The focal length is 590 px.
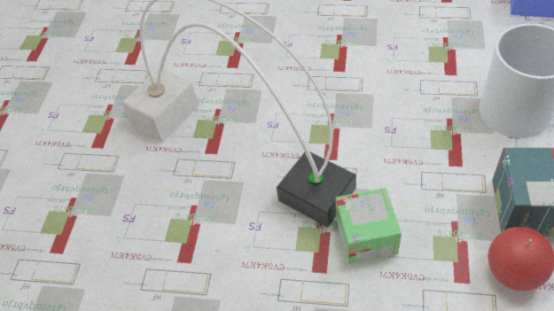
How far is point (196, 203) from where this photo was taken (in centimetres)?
73.1

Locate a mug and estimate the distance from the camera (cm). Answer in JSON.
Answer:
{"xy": [520, 93], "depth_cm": 68.1}

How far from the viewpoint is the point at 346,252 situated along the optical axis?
2.159 ft

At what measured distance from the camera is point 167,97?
772 mm

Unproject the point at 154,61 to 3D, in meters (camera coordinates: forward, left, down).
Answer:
(0.889, 0.182, -0.140)

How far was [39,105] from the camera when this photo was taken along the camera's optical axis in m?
0.856

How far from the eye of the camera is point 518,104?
0.695m

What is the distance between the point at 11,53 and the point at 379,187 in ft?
1.995

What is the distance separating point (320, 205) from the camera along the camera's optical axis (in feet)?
2.204

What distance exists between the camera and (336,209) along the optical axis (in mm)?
676

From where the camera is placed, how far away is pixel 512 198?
0.617m

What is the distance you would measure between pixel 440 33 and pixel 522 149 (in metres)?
0.282

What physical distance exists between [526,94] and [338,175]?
0.239 metres

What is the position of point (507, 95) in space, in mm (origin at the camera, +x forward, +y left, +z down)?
(696, -276, -72)

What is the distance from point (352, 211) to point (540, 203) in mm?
197
